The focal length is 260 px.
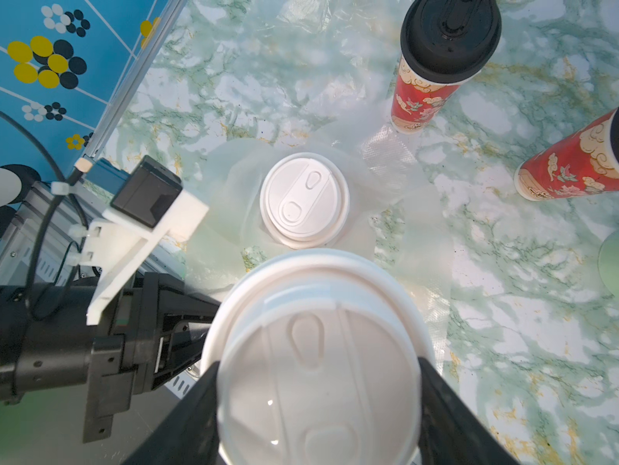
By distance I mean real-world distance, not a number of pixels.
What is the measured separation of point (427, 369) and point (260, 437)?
2.25 inches

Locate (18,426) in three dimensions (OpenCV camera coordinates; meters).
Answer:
(-0.507, 0.313, 0.454)

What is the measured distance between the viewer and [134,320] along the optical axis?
16.2 centimetres

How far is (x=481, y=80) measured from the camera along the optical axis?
0.41 metres

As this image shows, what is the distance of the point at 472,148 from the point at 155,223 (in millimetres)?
440

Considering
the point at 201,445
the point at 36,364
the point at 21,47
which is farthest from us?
the point at 21,47

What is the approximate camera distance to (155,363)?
0.17 meters

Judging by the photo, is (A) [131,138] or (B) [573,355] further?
(A) [131,138]

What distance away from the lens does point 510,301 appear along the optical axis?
38.5 centimetres

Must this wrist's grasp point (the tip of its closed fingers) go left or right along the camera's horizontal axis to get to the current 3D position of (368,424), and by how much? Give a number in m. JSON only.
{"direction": "right", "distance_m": 0.018}

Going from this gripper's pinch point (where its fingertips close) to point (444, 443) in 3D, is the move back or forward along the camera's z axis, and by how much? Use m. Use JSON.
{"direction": "back", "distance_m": 0.027}

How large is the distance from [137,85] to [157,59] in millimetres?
58

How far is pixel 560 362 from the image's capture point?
0.37m

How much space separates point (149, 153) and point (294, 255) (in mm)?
485

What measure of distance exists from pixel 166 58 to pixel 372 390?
593mm

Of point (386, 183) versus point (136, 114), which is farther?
point (136, 114)

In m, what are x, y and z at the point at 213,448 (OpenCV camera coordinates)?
(-0.031, 0.064, 0.084)

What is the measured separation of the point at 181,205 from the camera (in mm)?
157

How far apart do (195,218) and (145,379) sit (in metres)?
0.11

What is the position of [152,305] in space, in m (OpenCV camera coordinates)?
(-0.106, 0.046, 0.174)

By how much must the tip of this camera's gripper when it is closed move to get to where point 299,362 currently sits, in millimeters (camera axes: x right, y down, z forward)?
(-3, -11, -13)

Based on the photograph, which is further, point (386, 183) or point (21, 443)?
point (21, 443)

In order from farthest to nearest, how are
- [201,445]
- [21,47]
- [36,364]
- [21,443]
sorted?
[21,443]
[21,47]
[36,364]
[201,445]

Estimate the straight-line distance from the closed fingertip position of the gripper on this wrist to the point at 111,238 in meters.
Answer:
0.14

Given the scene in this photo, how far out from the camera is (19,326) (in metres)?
0.15

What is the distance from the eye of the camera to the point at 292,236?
246 mm

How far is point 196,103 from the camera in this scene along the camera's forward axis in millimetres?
458
